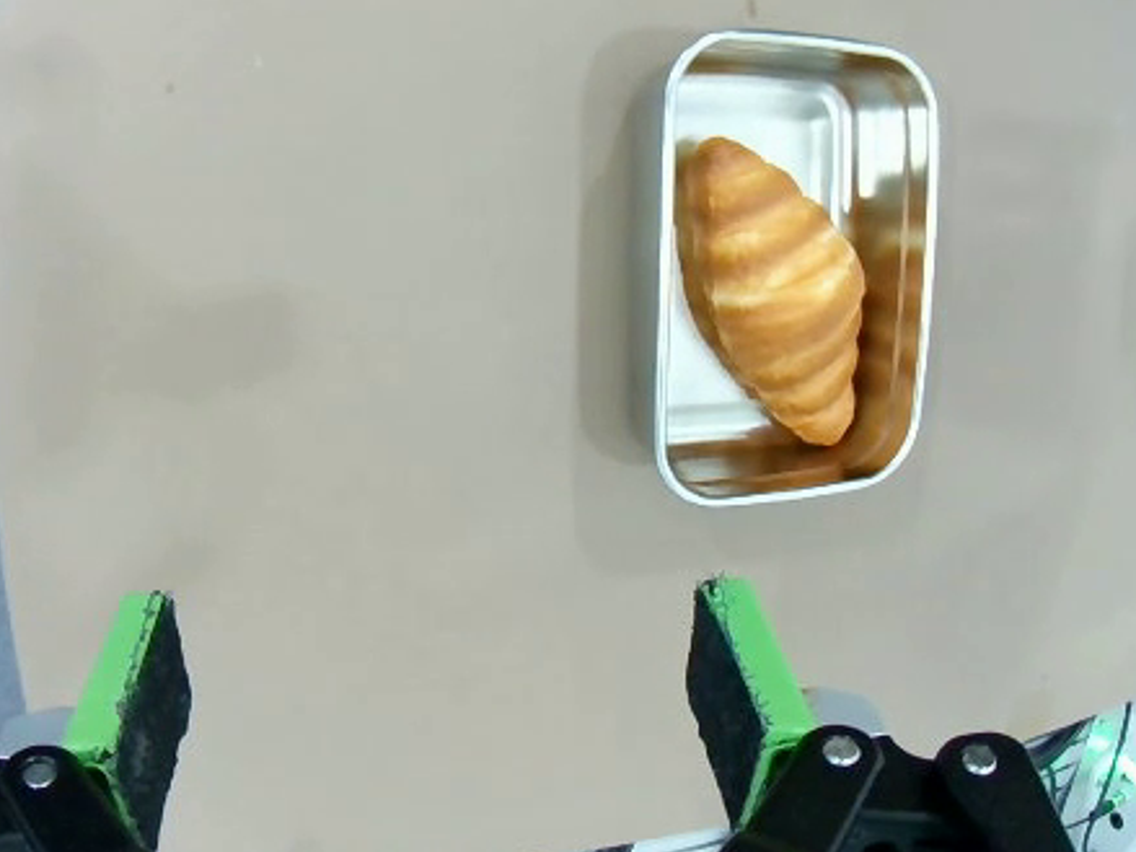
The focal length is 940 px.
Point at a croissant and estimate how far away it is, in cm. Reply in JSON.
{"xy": [769, 275], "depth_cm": 36.5}
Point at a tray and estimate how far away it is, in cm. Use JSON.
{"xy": [839, 110], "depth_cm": 40.3}
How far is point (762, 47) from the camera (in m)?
0.372
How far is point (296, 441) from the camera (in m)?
0.386
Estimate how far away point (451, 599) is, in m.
0.415
